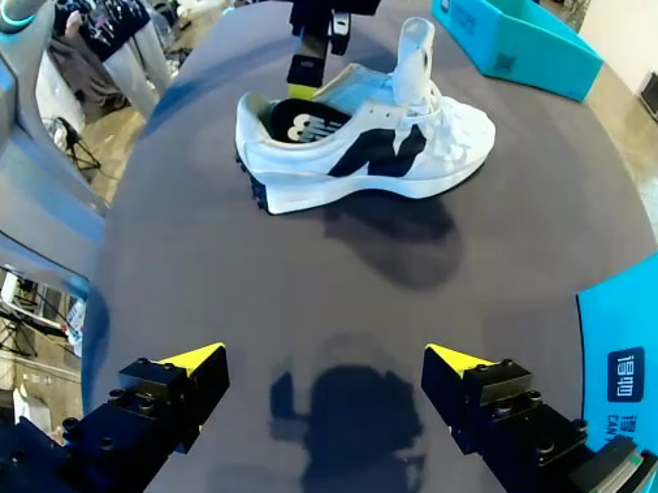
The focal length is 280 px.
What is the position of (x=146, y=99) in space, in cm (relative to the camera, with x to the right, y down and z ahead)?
(-111.5, -90.6, 122.1)

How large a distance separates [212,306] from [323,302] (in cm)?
11.5

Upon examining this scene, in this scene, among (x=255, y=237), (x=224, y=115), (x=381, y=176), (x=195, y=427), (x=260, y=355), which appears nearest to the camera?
(x=195, y=427)

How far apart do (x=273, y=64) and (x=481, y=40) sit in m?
0.395

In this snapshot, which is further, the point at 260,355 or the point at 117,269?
the point at 117,269

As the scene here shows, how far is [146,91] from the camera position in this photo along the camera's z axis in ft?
3.892

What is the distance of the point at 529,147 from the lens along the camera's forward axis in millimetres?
306

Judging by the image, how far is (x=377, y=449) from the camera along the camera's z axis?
7.63 inches

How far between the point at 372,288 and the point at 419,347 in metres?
0.072

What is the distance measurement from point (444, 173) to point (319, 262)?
0.157 metres

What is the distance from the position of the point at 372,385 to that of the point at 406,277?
0.106m

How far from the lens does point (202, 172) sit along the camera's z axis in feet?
1.083

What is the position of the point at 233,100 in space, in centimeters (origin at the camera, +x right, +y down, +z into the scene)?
(-15.7, -24.2, 38.7)

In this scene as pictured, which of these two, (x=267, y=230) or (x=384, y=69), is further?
(x=384, y=69)

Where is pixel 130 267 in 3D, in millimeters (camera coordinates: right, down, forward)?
(-255, 26, 285)

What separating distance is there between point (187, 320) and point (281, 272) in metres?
0.115

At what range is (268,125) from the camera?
23.2cm

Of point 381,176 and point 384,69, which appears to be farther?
point 384,69

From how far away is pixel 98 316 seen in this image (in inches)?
10.28

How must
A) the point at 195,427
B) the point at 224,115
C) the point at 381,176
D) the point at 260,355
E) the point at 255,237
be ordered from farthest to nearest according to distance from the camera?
the point at 224,115, the point at 255,237, the point at 381,176, the point at 260,355, the point at 195,427

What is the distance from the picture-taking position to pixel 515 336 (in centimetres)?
21.9

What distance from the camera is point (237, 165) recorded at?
0.327 m

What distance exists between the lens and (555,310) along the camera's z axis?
0.725 feet
